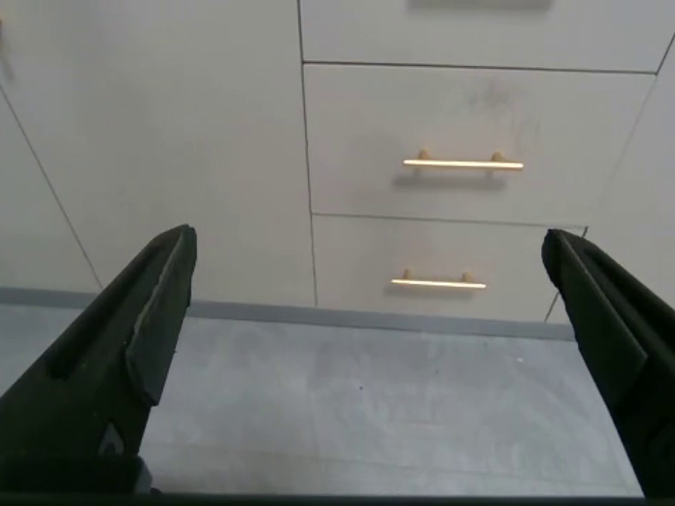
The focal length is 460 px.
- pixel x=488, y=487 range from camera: 67 cm
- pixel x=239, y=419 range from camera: 76 cm
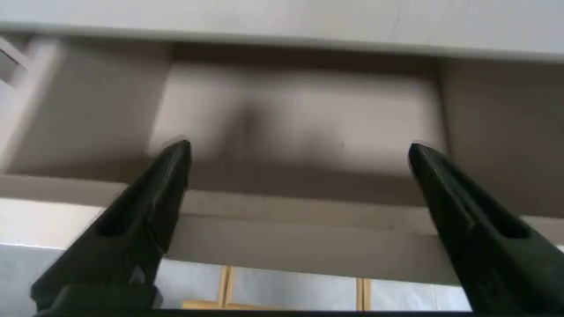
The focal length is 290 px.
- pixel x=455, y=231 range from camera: 10 cm
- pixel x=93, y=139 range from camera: 25 cm
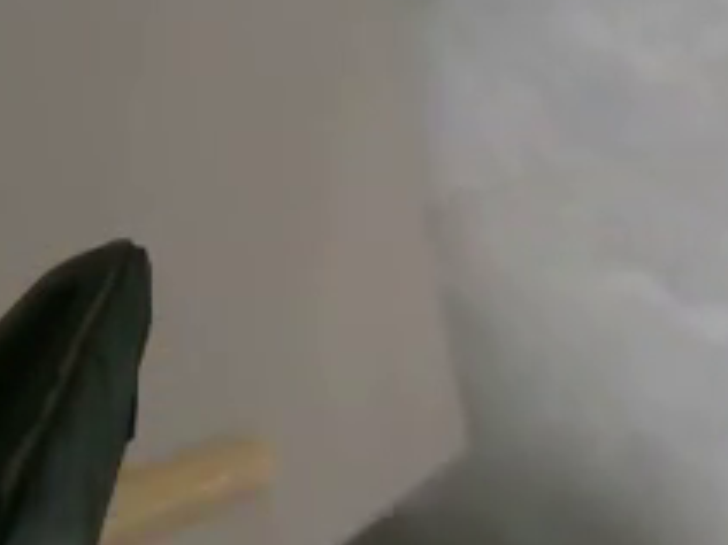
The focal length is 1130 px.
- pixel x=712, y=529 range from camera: 72 cm
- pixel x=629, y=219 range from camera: 74 cm
